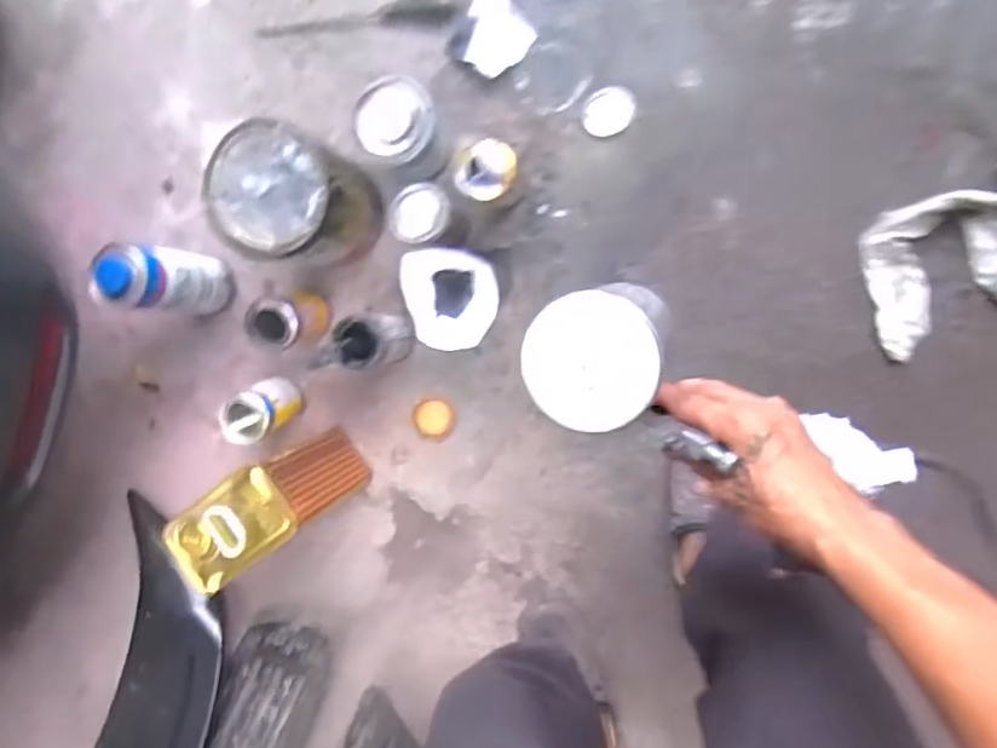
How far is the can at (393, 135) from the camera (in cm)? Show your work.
Endpoints: (404, 75), (404, 182)
Actual size ≈ 14.3 cm
Size in pixels = 182 - 75 = 107 px
Focal length ≈ 690 px
Distance from the camera = focal length * actual size / size in pixels = 690 * 14.3 / 107 = 92.2 cm
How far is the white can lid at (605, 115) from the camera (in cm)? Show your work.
Endpoints: (581, 112), (635, 112)
Actual size ≈ 7.5 cm
Size in pixels = 635 - 581 = 54 px
Distance from the camera = focal length * actual size / size in pixels = 690 * 7.5 / 54 = 95.8 cm
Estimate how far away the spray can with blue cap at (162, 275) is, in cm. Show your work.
Endpoints: (89, 271), (235, 288)
Actual size ≈ 20.6 cm
Size in pixels = sqrt((235 - 89)^2 + (288 - 271)^2) = 147 px
Distance from the camera = focal length * actual size / size in pixels = 690 * 20.6 / 147 = 96.7 cm
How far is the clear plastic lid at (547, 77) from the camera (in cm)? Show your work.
Endpoints: (578, 48), (529, 108)
Actual size ≈ 10.8 cm
Size in pixels = sqrt((578 - 529)^2 + (108 - 48)^2) = 77 px
Distance from the camera = focal length * actual size / size in pixels = 690 * 10.8 / 77 = 96.8 cm
